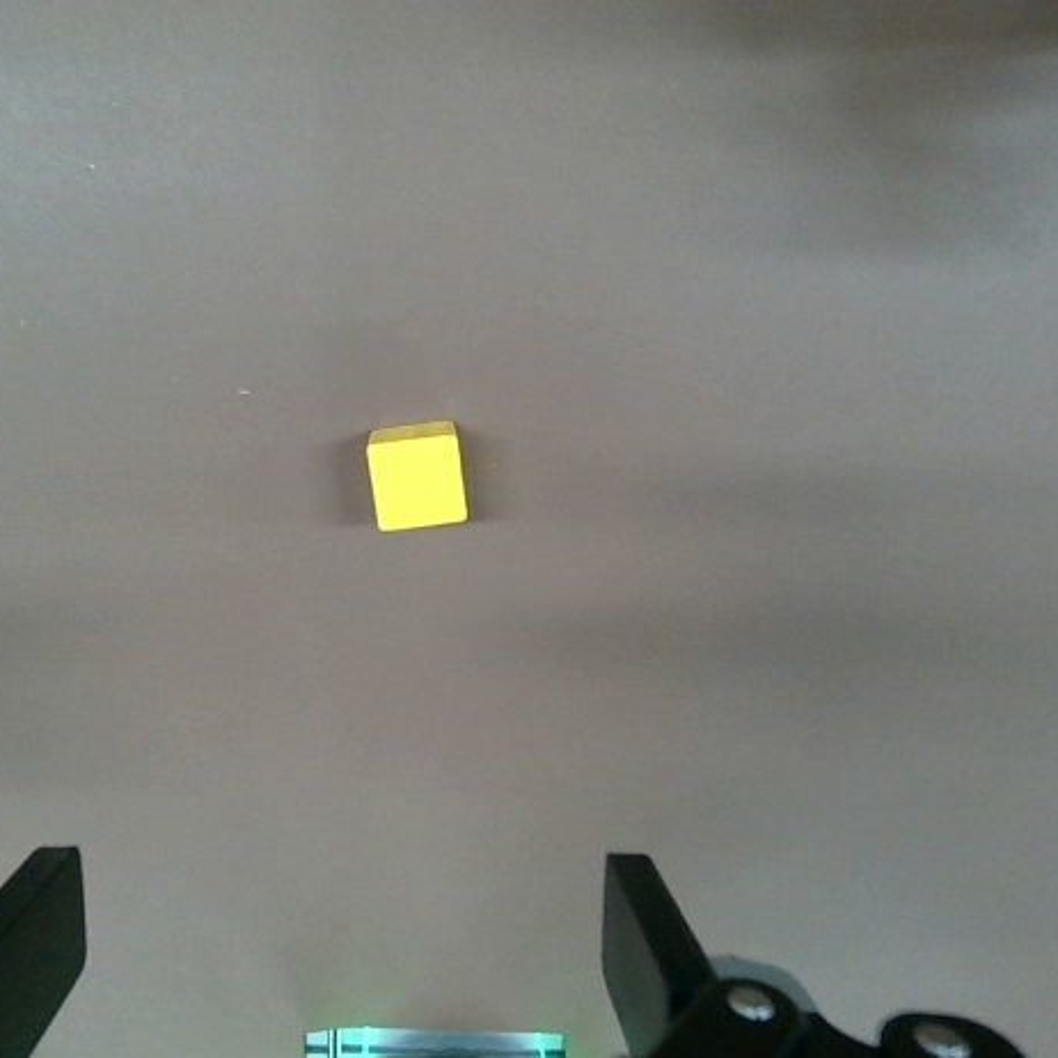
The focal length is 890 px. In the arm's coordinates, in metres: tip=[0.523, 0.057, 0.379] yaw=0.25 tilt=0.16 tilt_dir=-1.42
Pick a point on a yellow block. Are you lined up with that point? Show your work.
Yellow block: at (417, 482)
Going straight down, the gripper lands at: (394, 494)
Error right in the picture ≈ 0.013 m
Error up in the picture ≈ 0.007 m
Picture right, in the arm's axes = (cos(yaw), sin(yaw)) = (cos(0.25), sin(0.25)) = (0.969, 0.247)
Picture up, in the arm's axes = (-sin(yaw), cos(yaw)) = (-0.247, 0.969)
Move = error right * picture right + error up * picture up = 0.013 * (0.969, 0.247) + 0.007 * (-0.247, 0.969) = (0.011, 0.010) m
Goal = tip + move = (0.523, 0.057) + (0.011, 0.010) = (0.534, 0.067) m
Distance to move = sqrt(0.011^2 + 0.010^2) = 0.015 m
Lined up (within 0.02 m)? 0.015 < 0.02, so yes
